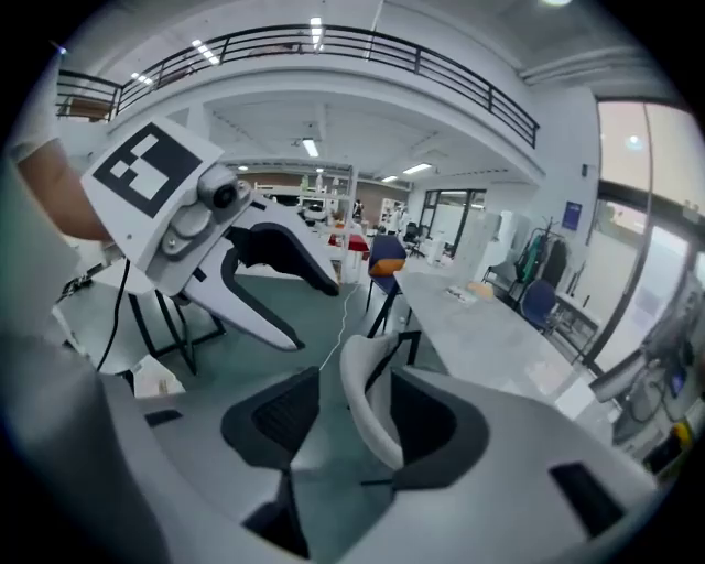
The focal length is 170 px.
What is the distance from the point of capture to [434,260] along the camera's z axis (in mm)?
4911

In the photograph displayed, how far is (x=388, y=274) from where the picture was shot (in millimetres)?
1649

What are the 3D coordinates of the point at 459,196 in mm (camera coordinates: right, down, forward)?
(3275, -2744, 4286)

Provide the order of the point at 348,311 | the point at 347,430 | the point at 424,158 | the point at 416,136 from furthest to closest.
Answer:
the point at 424,158, the point at 416,136, the point at 348,311, the point at 347,430

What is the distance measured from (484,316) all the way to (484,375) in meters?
0.370

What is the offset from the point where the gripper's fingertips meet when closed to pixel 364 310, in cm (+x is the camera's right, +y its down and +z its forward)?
(11.7, 24.2, 179.1)

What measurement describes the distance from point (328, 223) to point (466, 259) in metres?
3.168

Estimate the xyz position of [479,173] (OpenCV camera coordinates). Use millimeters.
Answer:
(3176, -2827, 3134)

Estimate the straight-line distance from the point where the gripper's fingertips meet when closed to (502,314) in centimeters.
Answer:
94.2

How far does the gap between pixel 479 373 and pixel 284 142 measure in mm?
5094

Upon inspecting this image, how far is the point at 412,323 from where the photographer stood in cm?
173.4

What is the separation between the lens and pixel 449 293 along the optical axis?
770 mm

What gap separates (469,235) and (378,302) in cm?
297.9

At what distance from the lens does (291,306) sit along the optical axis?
68.75 inches

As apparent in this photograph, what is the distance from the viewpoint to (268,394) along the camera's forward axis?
105 millimetres

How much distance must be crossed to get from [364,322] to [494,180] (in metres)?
4.397

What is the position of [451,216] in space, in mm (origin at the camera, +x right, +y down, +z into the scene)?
(3142, -2226, 4725)

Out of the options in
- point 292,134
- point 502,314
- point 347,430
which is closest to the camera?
point 502,314

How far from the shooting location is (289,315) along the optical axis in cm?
160.2

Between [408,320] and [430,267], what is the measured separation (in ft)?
11.518

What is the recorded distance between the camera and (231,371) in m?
0.912

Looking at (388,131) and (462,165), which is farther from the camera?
(462,165)

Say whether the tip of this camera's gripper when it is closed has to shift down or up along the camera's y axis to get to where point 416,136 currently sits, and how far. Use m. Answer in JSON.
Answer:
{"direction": "up", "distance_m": 2.770}

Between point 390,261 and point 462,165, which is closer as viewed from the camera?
point 390,261

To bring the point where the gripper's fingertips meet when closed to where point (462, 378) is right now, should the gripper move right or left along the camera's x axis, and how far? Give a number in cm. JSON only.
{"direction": "right", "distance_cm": 28.0}

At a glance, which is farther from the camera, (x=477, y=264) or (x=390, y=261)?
(x=477, y=264)

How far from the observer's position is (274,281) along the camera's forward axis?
7.055ft
